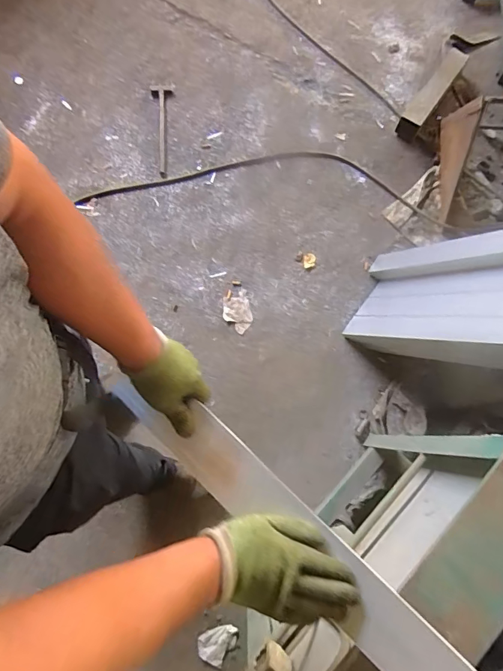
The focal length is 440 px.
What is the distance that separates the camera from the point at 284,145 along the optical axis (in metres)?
1.500

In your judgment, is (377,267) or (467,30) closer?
(377,267)

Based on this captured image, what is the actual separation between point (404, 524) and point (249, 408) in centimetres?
61.6

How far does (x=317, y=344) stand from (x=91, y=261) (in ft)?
3.319

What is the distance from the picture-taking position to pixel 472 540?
1.953 ft

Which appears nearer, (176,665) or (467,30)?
(176,665)

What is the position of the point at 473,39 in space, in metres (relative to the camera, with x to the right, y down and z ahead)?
(0.786, -1.045, 1.539)

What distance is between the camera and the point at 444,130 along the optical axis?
55.77 inches

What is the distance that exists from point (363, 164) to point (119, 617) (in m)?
1.468

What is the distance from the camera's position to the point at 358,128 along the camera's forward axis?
1.497 m

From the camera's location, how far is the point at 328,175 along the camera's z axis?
4.845 feet

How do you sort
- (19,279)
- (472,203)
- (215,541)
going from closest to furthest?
(19,279), (215,541), (472,203)

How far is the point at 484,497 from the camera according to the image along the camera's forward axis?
0.609 meters

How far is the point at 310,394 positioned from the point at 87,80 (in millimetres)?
1386

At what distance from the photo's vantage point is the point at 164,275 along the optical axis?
1.437m

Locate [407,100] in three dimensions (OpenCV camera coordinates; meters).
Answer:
(0.524, -0.791, 1.465)

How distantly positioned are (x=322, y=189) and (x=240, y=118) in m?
0.390

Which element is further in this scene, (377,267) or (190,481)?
(377,267)

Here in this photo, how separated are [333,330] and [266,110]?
2.654ft

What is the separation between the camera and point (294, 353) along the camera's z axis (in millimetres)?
1393

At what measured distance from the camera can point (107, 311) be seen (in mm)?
504

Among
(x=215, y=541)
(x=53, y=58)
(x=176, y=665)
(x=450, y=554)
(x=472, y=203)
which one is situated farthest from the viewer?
(x=53, y=58)

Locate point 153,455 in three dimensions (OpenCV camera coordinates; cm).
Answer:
(-26.4, 32.2, 117.2)
